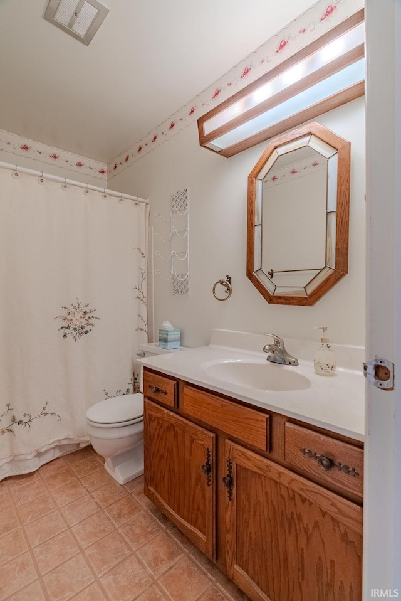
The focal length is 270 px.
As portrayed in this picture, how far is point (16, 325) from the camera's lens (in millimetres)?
1729

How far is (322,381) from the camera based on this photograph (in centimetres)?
104

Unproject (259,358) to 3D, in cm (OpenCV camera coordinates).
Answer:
(30, 30, 140)

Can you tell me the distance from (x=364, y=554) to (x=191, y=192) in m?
1.86

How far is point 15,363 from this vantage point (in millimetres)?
1729

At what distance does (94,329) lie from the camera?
203 cm

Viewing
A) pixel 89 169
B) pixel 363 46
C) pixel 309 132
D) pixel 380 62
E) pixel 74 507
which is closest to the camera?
pixel 380 62

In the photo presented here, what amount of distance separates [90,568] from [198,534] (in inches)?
19.3

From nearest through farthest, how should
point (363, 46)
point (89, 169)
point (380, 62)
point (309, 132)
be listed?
point (380, 62), point (363, 46), point (309, 132), point (89, 169)

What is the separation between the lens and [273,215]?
1.40 m

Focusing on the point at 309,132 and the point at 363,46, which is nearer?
the point at 363,46

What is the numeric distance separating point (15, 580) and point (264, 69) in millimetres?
2609

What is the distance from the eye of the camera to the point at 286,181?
1.34 metres

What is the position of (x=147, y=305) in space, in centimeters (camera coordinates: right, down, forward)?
(-45, 4, 230)

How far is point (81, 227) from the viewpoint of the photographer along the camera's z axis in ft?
6.48

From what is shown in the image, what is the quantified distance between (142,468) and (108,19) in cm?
248

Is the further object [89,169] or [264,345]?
[89,169]

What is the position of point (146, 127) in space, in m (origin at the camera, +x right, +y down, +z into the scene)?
(-0.42, -1.35, 2.12)

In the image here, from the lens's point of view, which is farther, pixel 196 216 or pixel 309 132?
pixel 196 216

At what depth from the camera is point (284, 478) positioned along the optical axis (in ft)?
2.74

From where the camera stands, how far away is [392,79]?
0.45 m

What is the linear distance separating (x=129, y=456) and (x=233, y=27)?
2.51 m

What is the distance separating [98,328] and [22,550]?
1.23 metres
